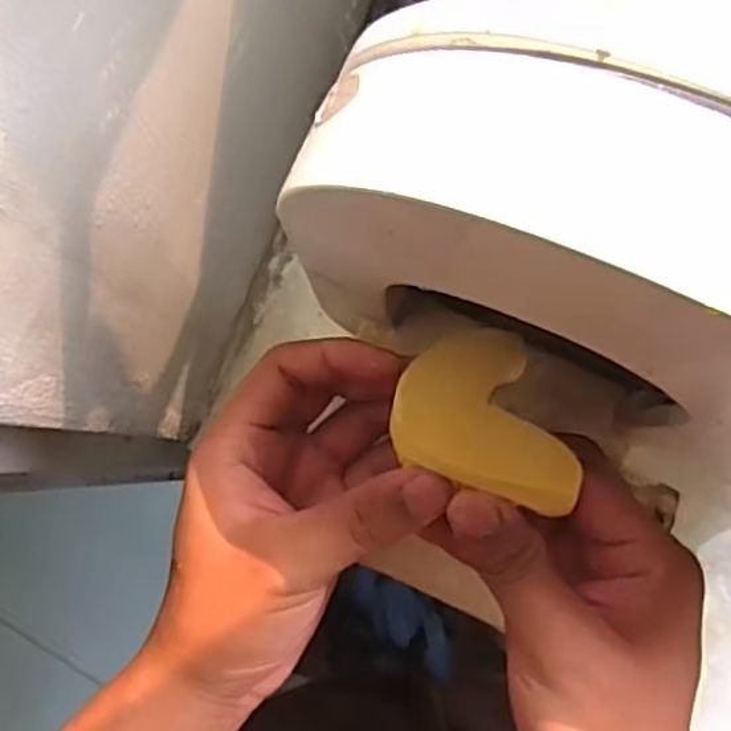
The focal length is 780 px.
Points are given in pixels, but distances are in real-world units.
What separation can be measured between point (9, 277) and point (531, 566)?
7.24 inches

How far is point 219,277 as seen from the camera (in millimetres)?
443

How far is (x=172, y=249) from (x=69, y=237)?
9.8cm

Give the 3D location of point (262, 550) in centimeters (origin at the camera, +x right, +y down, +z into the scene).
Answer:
(-3.4, 6.1, 25.5)

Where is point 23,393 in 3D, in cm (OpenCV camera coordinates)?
(-11.9, 1.0, 26.9)

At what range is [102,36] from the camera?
22.9 centimetres

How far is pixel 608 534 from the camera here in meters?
0.25

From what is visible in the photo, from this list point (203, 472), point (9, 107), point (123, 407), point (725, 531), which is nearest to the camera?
point (9, 107)

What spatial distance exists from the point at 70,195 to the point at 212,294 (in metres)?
0.20

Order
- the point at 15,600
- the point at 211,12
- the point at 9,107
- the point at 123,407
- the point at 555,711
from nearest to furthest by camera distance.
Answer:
the point at 9,107
the point at 555,711
the point at 211,12
the point at 123,407
the point at 15,600

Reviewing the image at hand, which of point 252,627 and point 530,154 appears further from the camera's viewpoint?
point 252,627

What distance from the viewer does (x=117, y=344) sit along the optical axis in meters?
0.33

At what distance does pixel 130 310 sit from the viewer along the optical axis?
1.092 feet

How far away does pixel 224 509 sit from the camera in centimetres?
26.4

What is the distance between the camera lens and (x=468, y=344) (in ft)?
0.89

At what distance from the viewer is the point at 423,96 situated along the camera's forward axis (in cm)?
17.8

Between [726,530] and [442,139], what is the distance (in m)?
0.42

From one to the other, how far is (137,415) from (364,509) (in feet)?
0.61

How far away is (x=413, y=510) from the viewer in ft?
0.82

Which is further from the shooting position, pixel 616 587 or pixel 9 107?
pixel 616 587

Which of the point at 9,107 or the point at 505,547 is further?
the point at 505,547

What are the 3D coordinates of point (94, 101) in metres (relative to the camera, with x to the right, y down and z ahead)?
(-0.083, -0.081, 0.238)

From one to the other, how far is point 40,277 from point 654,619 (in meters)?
0.22
